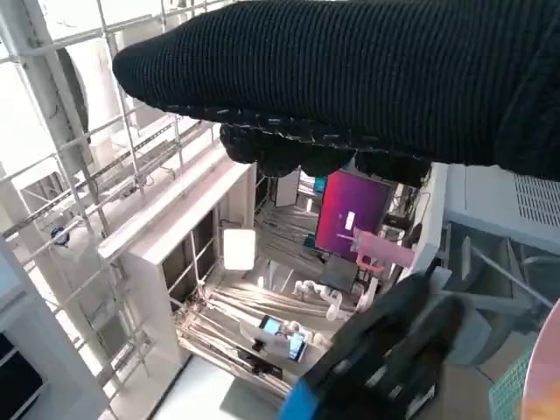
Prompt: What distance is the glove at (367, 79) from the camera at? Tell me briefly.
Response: 70 mm from the camera.

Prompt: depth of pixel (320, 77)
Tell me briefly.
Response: Close to 73 mm.

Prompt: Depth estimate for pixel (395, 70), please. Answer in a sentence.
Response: It's roughly 68 mm from the lens.

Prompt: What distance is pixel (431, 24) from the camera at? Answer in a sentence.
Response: Its depth is about 64 mm.

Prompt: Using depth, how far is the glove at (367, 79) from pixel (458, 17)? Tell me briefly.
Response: About 18 mm, straight-line.

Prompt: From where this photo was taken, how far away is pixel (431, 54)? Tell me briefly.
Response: Around 65 mm.

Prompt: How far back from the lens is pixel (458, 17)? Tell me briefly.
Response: Close to 63 mm.

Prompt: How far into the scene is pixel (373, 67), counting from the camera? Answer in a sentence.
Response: It's 69 mm away.

